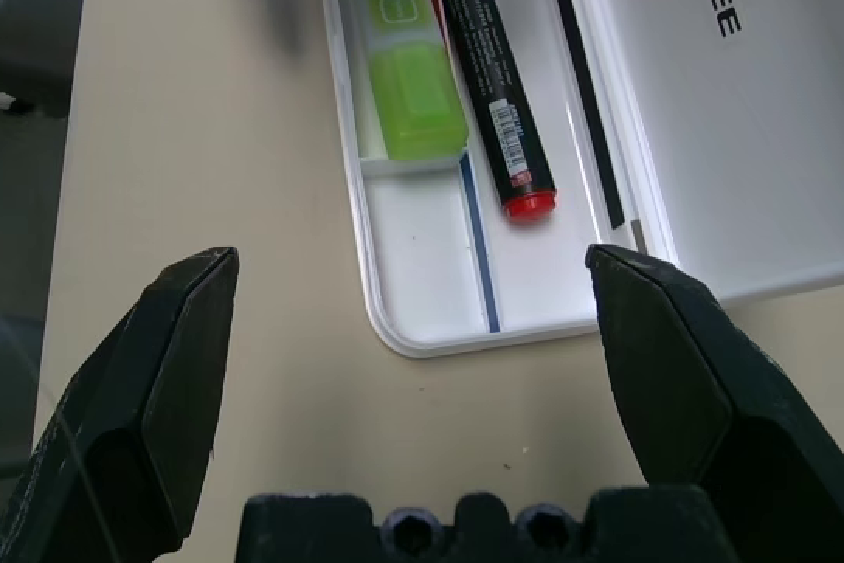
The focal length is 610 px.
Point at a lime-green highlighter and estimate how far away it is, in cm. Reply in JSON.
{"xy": [422, 117], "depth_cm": 18.5}
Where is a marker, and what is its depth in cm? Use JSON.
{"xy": [522, 172], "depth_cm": 19.5}
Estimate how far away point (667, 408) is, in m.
0.091
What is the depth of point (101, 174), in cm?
20.2
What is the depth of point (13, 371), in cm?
33.5
